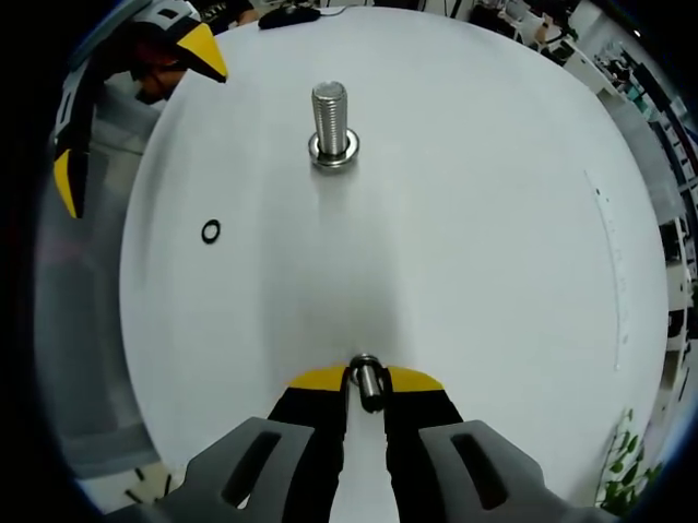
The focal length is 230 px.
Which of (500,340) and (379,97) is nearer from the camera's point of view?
(500,340)

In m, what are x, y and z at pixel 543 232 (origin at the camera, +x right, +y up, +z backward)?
(0.172, 0.028, -0.152)

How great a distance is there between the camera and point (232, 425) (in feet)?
0.405

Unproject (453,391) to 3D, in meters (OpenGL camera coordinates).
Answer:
(0.071, -0.089, -0.129)

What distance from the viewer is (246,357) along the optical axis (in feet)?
0.442

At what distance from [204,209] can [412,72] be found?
0.253 m

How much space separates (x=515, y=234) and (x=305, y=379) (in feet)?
0.590

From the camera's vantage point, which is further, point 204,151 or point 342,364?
point 204,151

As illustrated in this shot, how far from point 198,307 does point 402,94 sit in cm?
25.7

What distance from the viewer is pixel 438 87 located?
18.4 cm

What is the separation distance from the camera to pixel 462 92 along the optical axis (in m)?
0.185

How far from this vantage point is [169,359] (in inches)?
5.21

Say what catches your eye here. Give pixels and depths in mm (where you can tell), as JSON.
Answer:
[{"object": "small bolt", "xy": [369, 383]}, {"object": "small washer", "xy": [211, 233], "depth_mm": 152}, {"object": "large upright bolt", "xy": [332, 119], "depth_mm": 113}]

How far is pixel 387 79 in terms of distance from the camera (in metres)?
0.185

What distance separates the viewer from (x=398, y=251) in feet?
0.487

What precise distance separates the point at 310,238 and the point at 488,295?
130mm

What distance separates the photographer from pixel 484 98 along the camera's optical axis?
0.605 feet
